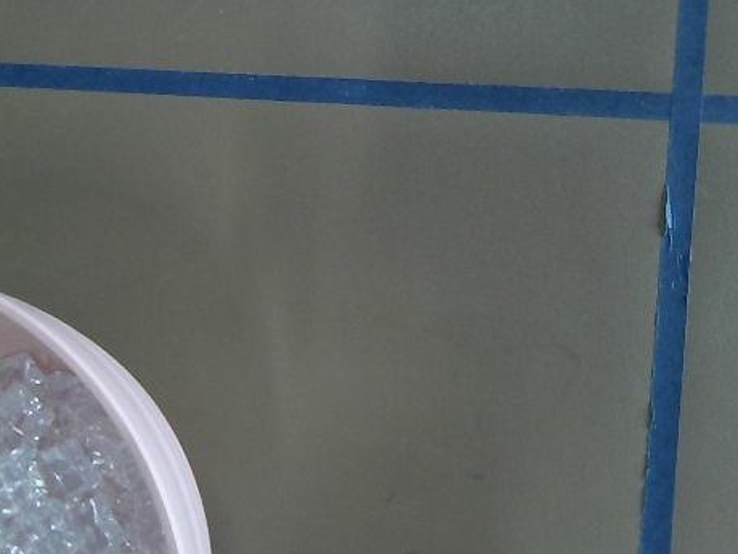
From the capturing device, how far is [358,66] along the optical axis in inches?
11.18

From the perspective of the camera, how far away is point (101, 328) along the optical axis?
11.48 inches

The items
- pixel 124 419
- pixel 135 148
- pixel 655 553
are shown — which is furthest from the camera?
pixel 135 148

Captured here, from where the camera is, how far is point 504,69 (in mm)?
278

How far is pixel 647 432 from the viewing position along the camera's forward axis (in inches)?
10.59

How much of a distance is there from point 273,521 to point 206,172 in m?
0.136

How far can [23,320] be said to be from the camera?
0.638 ft

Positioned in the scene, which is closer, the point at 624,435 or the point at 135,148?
the point at 624,435

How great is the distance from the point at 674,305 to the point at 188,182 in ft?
0.614

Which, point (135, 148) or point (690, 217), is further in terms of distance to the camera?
point (135, 148)

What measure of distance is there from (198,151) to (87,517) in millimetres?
139

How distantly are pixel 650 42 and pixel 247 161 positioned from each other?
0.156 metres

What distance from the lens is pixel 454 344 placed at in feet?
0.909

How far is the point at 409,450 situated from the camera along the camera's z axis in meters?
0.277

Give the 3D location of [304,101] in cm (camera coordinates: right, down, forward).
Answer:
(-2.5, -6.8, 28.6)

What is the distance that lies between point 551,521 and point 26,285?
8.73 inches

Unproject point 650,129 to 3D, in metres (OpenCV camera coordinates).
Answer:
(0.102, -0.054, 0.272)

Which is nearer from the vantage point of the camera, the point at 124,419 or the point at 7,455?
the point at 124,419

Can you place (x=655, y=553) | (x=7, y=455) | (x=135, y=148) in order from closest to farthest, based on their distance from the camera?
(x=7, y=455) → (x=655, y=553) → (x=135, y=148)

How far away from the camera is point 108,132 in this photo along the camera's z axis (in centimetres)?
29.4

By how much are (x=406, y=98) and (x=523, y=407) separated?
12.3cm

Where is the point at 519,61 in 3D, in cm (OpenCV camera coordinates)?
(5.6, -8.1, 27.7)

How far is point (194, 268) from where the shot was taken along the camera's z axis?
288 mm
